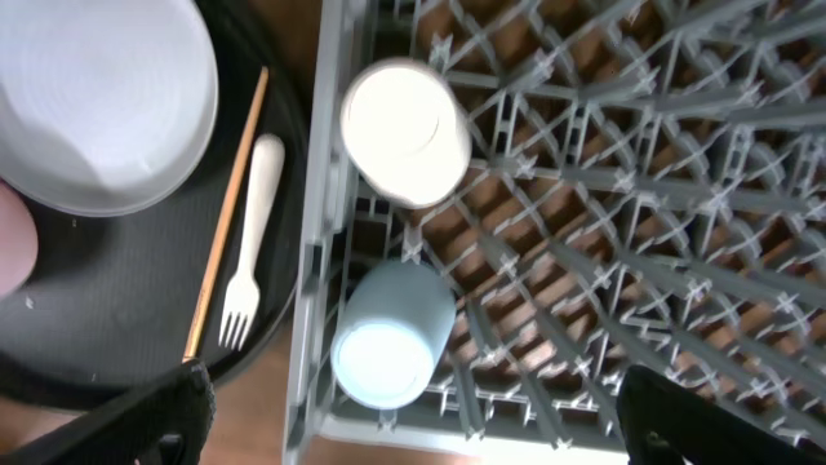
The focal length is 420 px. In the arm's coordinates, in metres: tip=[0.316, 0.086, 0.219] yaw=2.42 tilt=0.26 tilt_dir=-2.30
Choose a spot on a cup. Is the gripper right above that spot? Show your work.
Cup: pixel (396, 318)
Where the gripper would land: (410, 234)
Gap right in the image: about -0.006 m
Gap up in the image: about -0.032 m
Image right, in the arm's axes = (cos(yaw), sin(yaw)) = (cos(2.42), sin(2.42)) = (-0.751, 0.661)
Image up, in the arm's axes = (-sin(yaw), cos(yaw)) = (-0.661, -0.751)
Move = gap right * image right + gap up * image up = -0.006 * (-0.751, 0.661) + (-0.032) * (-0.661, -0.751) = (0.026, 0.020) m
New position = tip + move = (0.316, 0.086) + (0.026, 0.020) = (0.342, 0.106) m
Distance to move = sqrt(0.026^2 + 0.020^2) = 0.033 m
Lined up (within 0.02 m)? 0.033 >= 0.02, so no
